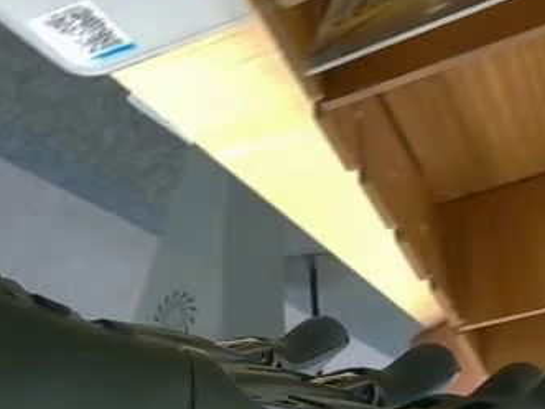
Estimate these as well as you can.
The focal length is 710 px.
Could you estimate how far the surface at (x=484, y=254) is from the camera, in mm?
267
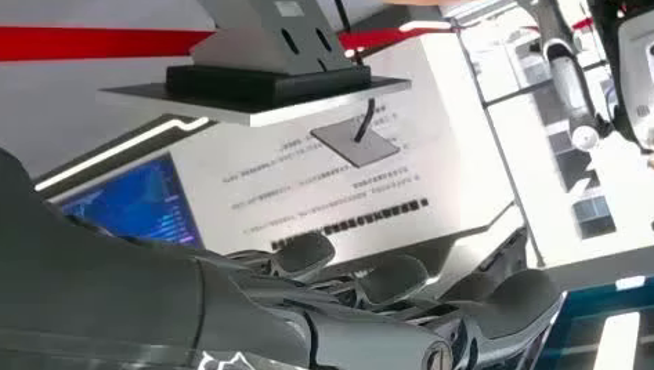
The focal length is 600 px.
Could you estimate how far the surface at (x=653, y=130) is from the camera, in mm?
1600
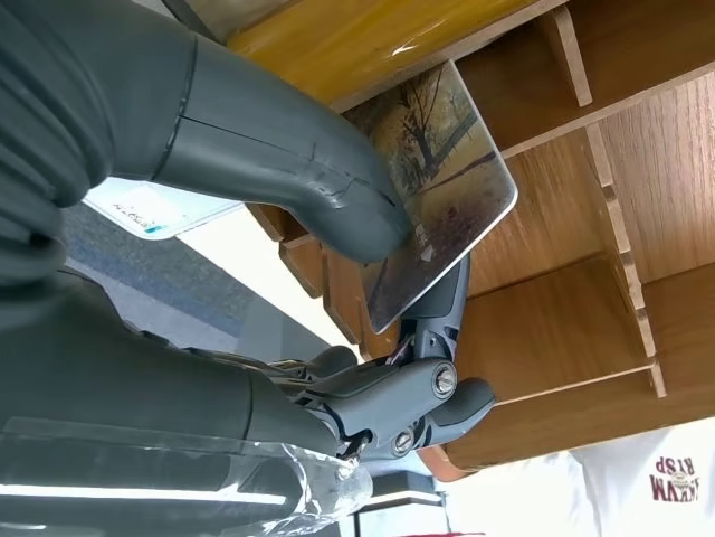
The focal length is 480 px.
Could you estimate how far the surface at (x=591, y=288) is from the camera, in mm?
224
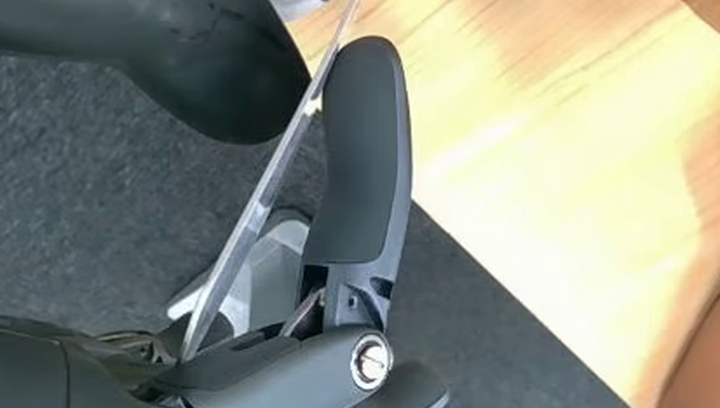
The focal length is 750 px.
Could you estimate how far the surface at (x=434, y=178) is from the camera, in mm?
300
